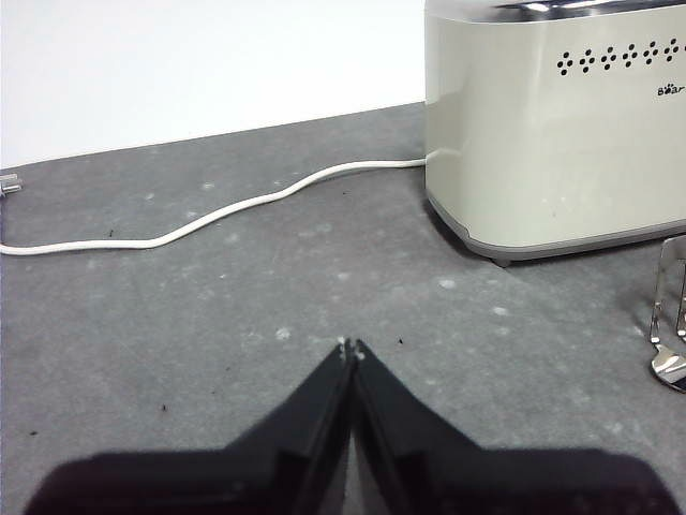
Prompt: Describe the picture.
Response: A cream toaster with a white cord sits on a speckled grey surface, with a shiny metal utensil at the right edge and a dark gripper in the foreground.

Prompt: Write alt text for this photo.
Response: A gripper faces a grey surface with a cream toaster and its white cord.

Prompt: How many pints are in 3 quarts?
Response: 6 pints

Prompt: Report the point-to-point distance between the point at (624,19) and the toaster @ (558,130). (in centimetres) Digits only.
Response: 6.6

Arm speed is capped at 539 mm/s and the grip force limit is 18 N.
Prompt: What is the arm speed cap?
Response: 539 mm/s

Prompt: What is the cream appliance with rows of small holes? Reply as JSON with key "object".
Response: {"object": "toaster"}

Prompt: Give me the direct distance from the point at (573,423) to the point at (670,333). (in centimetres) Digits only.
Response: 10.1

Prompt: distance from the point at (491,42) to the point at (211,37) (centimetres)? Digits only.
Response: 49.3

